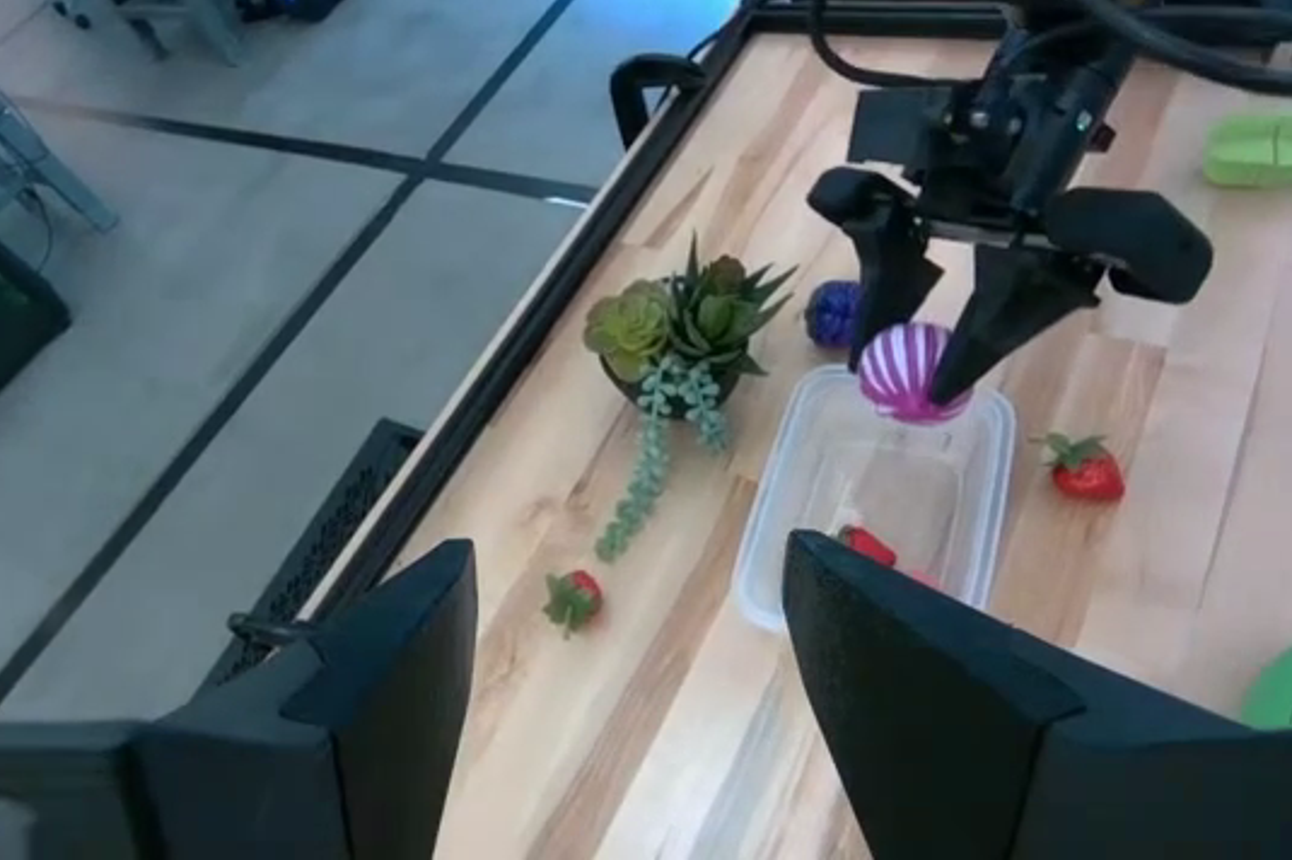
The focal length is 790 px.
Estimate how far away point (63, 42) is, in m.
3.84
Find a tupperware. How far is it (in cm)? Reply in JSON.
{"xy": [909, 481], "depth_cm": 47.9}
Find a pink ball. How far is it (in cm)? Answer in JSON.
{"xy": [897, 365], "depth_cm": 38.3}
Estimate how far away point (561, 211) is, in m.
2.01
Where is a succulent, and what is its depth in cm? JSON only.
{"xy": [633, 315], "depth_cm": 51.5}
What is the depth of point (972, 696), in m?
0.07
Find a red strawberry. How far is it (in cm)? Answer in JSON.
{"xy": [575, 593], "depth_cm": 47.7}
